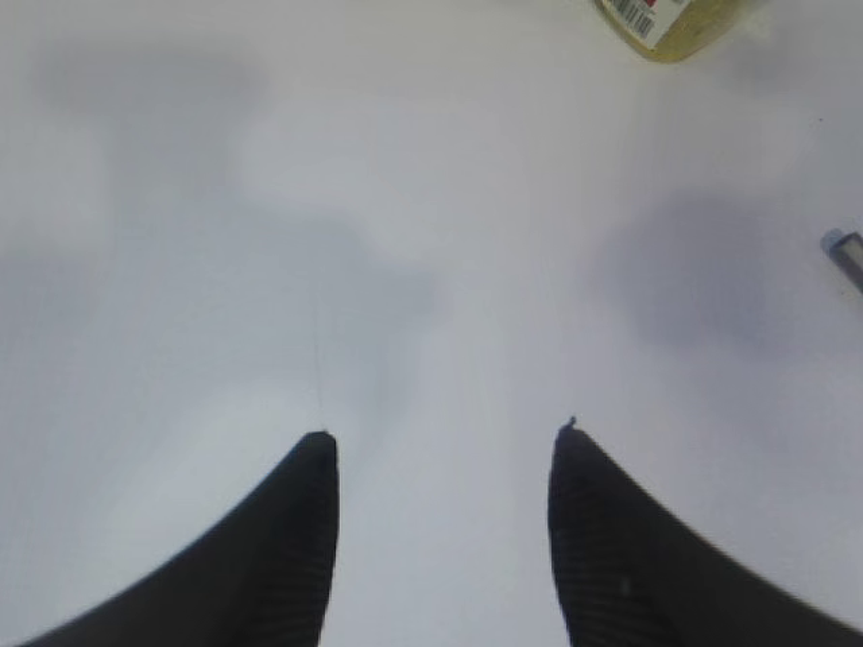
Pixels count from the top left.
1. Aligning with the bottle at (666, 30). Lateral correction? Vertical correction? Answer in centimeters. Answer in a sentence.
Move 8.9 centimetres right and 7.8 centimetres up to align with the bottle at (666, 30).
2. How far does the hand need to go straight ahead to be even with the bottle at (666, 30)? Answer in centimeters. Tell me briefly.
18.4 centimetres along the approach axis.
